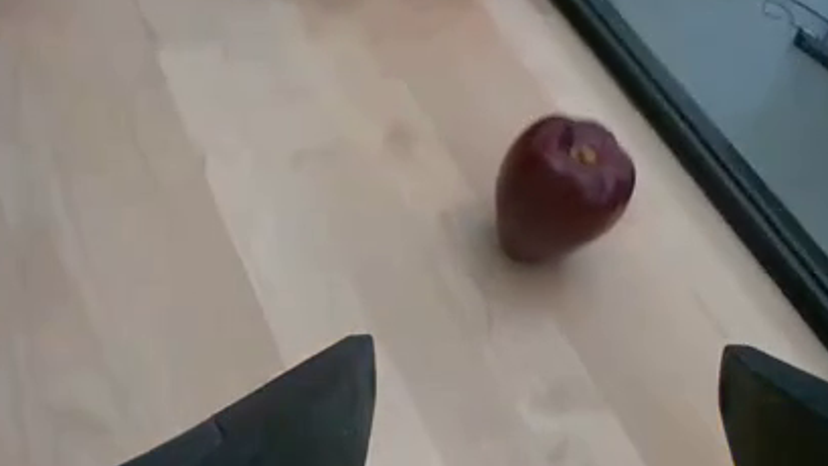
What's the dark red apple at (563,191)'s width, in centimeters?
Around 7.0 centimeters across.

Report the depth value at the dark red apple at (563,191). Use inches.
That's 12.8 inches.

